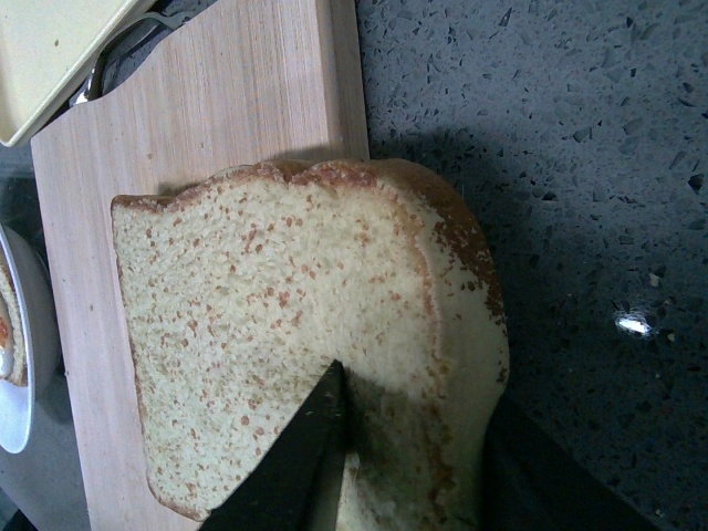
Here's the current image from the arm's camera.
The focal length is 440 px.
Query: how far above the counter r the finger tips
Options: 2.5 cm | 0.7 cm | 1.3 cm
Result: 2.5 cm
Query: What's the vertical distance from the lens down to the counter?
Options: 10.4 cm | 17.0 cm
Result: 10.4 cm
